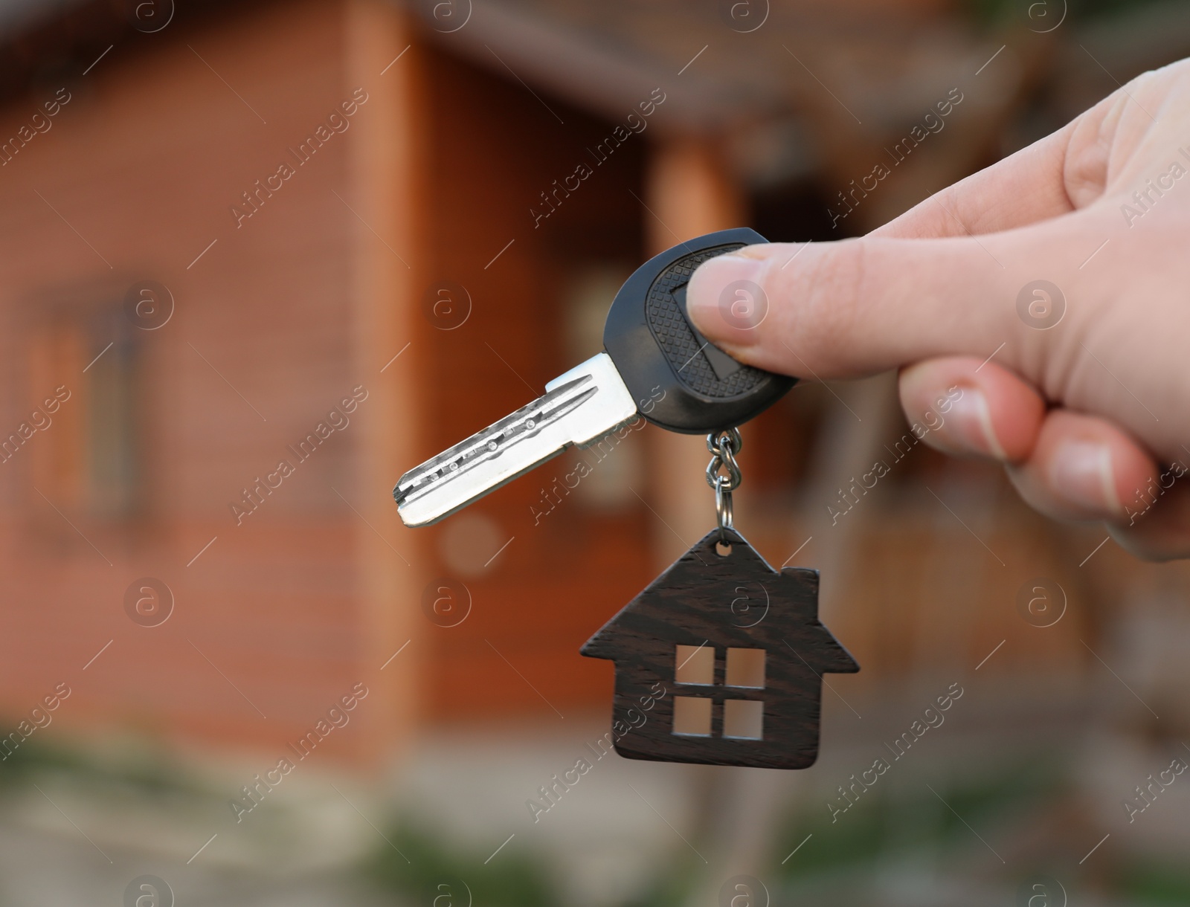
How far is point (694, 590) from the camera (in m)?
0.407
